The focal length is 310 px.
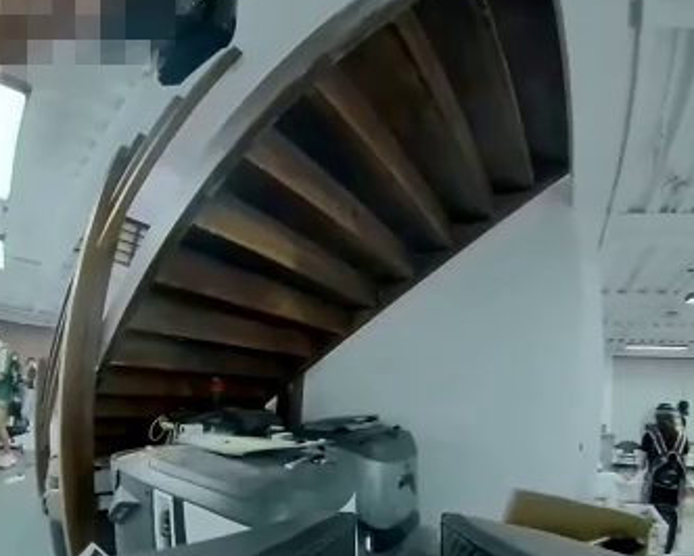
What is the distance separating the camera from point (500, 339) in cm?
144.9

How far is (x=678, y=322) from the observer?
269.3 cm

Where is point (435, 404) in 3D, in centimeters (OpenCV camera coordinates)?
(46.2, 65.3, 150.9)

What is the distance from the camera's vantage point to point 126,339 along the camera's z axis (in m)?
1.325

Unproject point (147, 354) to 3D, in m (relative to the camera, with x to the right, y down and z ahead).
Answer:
(-0.970, 0.318, 1.397)

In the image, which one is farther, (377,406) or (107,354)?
(377,406)

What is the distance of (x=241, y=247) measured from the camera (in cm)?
121.3

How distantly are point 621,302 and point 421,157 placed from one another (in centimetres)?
348.7

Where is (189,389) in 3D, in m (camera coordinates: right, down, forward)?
(-0.955, 0.615, 1.725)

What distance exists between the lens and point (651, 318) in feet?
9.407

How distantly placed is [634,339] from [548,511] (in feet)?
13.242

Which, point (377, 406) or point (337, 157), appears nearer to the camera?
point (337, 157)

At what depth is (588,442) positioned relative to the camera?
4.031 ft

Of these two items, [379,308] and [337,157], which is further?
[379,308]

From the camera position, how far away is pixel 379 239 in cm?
149.4

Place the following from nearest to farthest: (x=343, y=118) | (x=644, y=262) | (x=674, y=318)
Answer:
1. (x=343, y=118)
2. (x=644, y=262)
3. (x=674, y=318)

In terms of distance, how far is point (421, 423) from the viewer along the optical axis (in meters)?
1.517

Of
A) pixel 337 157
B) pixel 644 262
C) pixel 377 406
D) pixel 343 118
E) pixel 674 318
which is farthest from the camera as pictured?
pixel 674 318

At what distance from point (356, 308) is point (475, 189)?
95.0cm

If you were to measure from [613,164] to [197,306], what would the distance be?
2040mm

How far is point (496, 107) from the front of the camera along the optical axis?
114.3cm

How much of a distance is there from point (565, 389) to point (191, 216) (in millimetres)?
1693

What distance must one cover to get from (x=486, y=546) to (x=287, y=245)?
131.5cm
